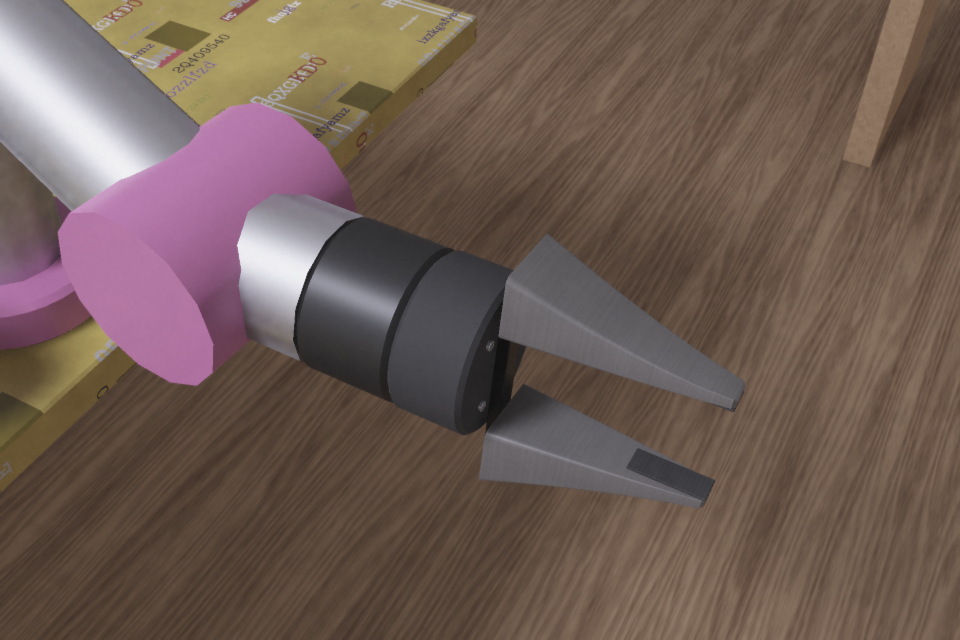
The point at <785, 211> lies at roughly 6.7 ft from the camera.
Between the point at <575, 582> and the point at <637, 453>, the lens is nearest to the point at <637, 453>.
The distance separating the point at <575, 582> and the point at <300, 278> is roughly 3.5 ft.
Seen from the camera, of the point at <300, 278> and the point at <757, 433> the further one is the point at <757, 433>.
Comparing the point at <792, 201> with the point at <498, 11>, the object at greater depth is the point at <498, 11>.
